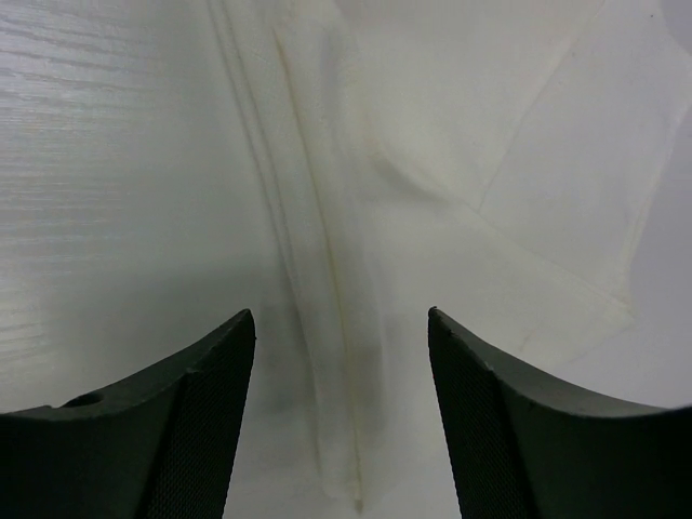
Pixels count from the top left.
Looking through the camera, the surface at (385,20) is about 0.17 m away.
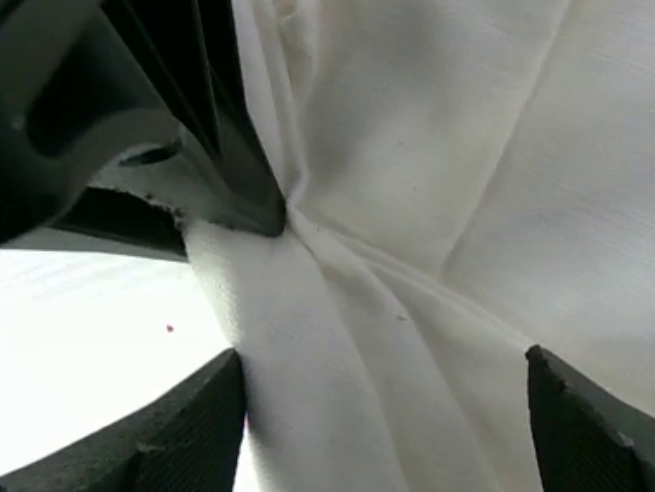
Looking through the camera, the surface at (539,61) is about 0.15 m away.
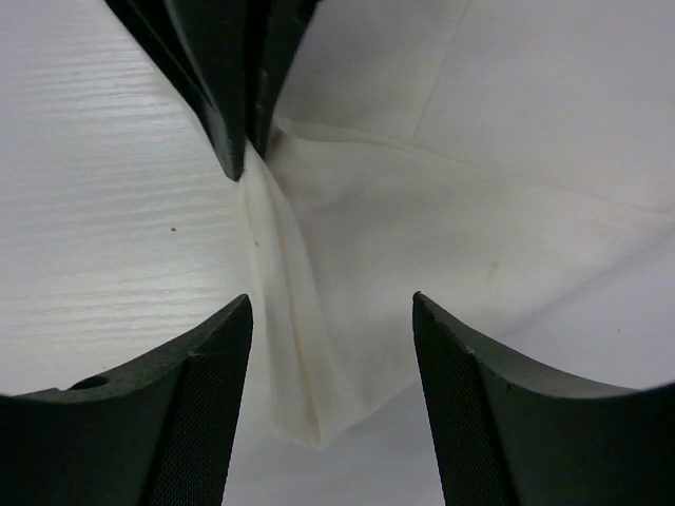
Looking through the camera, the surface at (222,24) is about 0.10 m away.
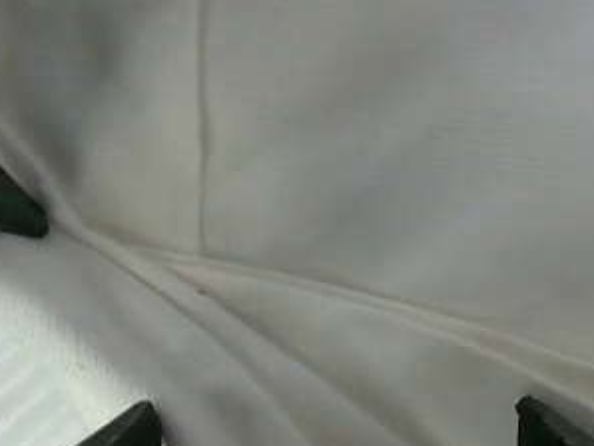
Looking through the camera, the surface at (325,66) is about 0.16 m away.
